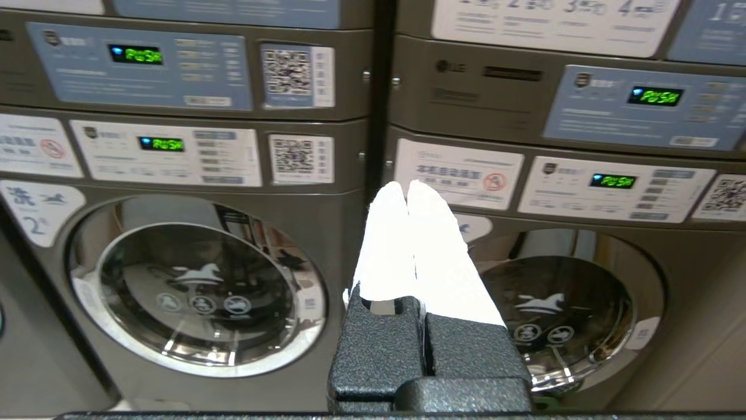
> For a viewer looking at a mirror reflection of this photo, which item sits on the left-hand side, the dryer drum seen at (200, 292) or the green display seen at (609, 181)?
The green display.
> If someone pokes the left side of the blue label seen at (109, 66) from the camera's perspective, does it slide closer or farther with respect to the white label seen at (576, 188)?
Closer.
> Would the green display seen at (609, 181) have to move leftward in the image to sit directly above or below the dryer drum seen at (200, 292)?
Yes.
